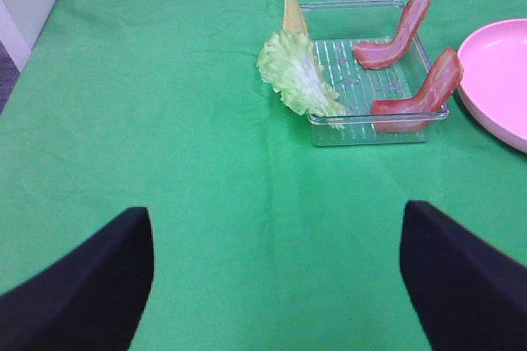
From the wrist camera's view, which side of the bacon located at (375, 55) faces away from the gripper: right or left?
Right
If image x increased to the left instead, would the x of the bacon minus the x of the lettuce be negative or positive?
Negative
